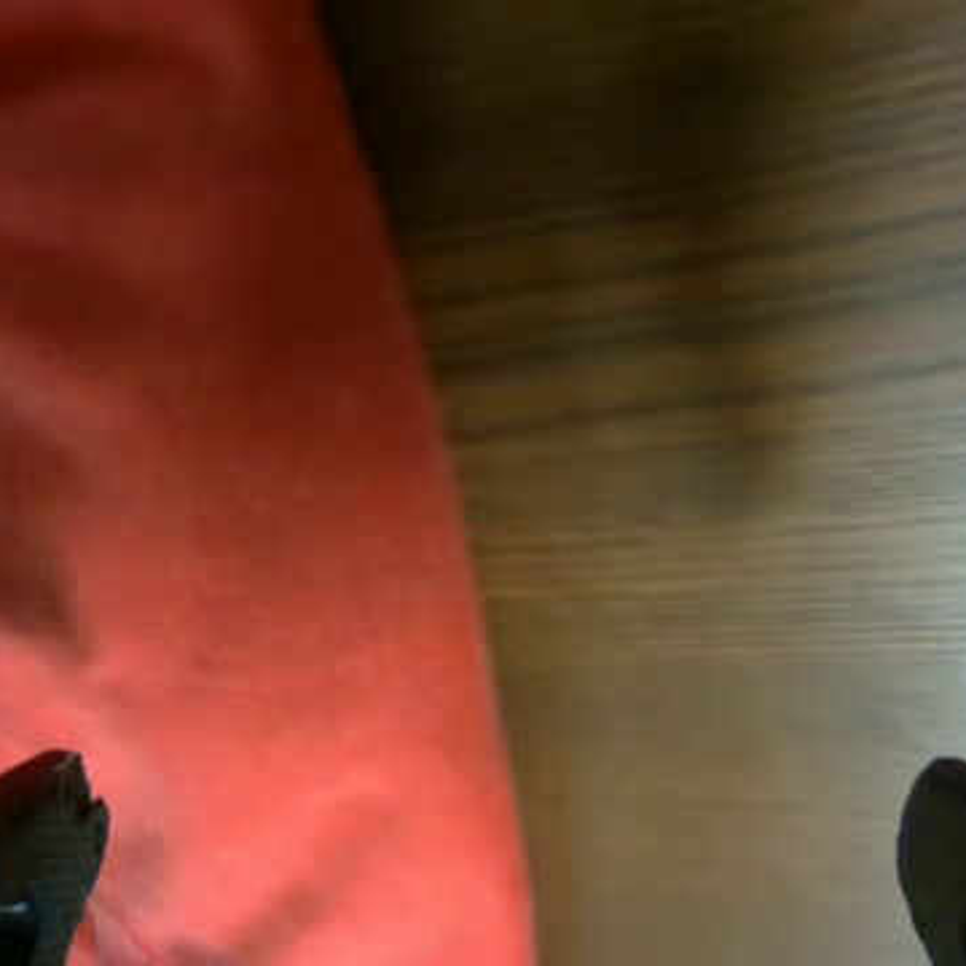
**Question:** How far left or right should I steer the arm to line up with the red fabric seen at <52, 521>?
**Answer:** Probably 0.076 m left.

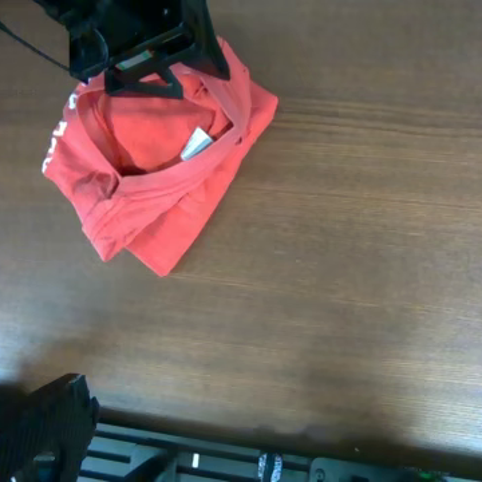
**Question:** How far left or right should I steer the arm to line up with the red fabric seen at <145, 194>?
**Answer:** Probably 0.140 m left.

